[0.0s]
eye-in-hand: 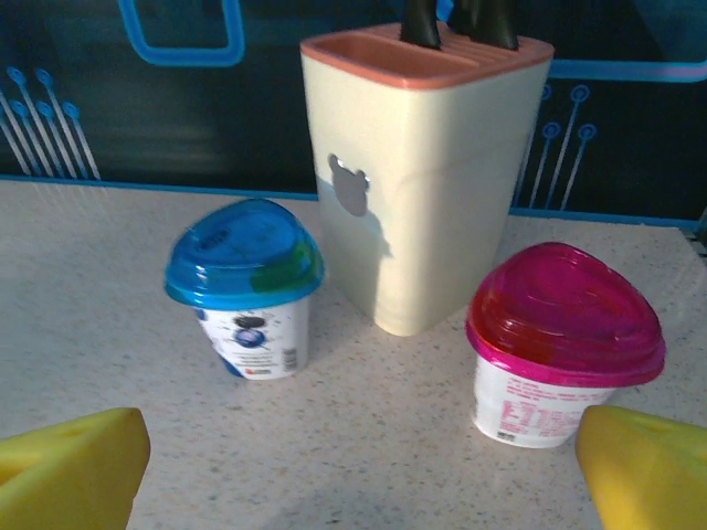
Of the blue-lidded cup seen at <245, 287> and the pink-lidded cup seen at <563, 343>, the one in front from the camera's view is the pink-lidded cup.
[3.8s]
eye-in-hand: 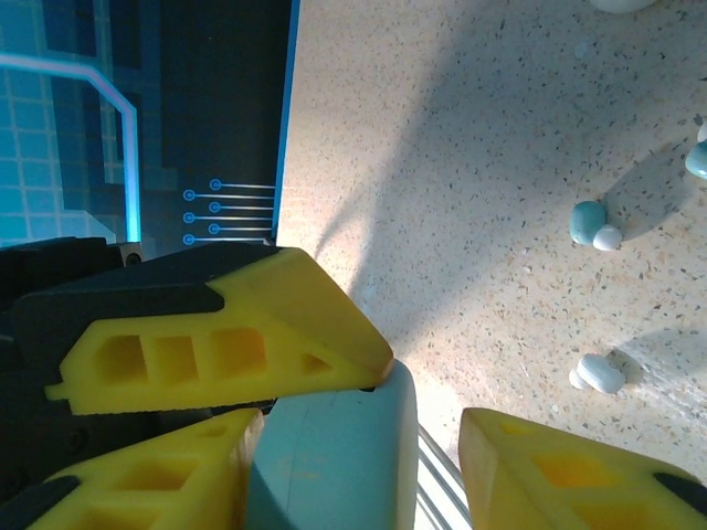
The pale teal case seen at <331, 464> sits 7 centimeters from the camera.
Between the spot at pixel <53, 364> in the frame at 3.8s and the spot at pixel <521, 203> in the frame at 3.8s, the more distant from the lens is the spot at pixel <521, 203> in the frame at 3.8s.
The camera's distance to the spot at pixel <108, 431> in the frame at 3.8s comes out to 12 centimeters.
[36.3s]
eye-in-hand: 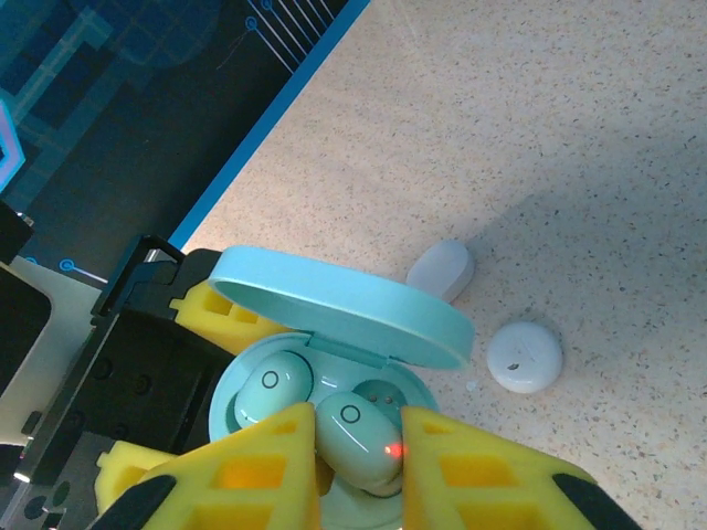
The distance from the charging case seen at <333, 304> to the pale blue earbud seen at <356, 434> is 3 centimeters.
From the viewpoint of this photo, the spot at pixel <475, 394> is 32 centimeters away.
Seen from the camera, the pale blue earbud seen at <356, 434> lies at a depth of 8 centimeters.
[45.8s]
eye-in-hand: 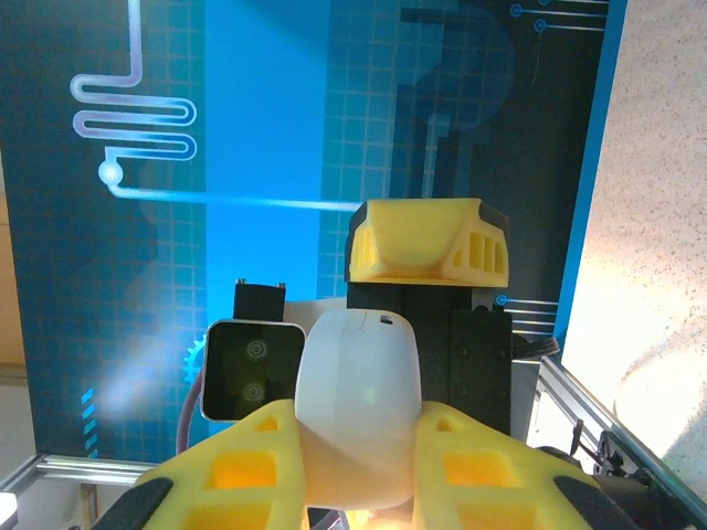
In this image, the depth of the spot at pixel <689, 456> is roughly 41 centimeters.
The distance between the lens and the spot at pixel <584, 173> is 67 centimeters.
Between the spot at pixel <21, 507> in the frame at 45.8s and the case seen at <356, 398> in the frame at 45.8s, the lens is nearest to the case seen at <356, 398> in the frame at 45.8s.
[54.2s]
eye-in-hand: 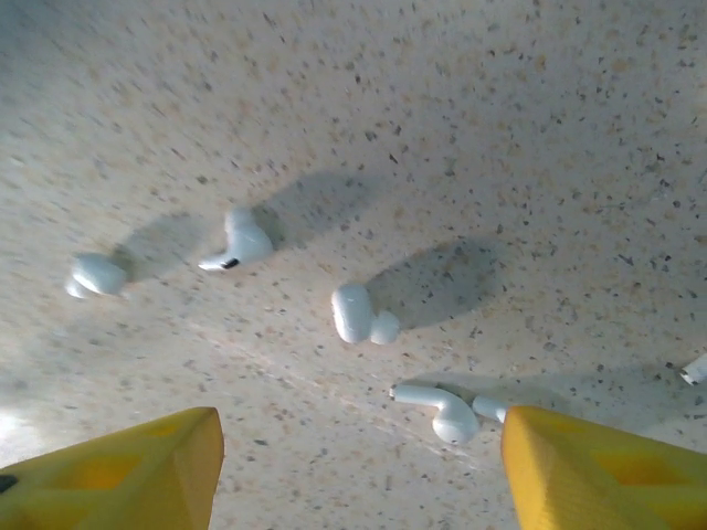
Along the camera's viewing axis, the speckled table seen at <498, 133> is 15 centimeters out.
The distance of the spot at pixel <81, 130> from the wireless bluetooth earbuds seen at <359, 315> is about 15 centimeters.
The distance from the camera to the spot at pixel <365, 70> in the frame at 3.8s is 42 centimeters.
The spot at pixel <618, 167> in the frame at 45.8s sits 57 centimeters from the camera.
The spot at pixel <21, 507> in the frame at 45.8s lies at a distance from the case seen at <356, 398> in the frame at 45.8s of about 99 centimeters.
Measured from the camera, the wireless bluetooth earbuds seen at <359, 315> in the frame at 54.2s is 15 centimeters away.
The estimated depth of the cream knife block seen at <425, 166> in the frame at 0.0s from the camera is 25 centimeters.
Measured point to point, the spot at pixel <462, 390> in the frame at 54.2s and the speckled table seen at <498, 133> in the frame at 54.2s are 9 centimeters apart.
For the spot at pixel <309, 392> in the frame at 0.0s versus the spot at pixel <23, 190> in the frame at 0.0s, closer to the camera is the spot at pixel <309, 392> in the frame at 0.0s.
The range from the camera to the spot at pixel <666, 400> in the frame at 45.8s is 45 centimeters.
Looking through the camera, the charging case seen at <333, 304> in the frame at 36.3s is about 8 centimeters away.
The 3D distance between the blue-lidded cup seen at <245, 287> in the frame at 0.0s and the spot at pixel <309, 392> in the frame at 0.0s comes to 10 centimeters.
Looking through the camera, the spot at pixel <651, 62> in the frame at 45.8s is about 52 centimeters away.
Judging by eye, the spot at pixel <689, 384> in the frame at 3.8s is 18 centimeters from the camera.
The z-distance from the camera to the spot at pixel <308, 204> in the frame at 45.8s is 71 centimeters.
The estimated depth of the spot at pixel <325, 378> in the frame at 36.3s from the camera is 11 centimeters.
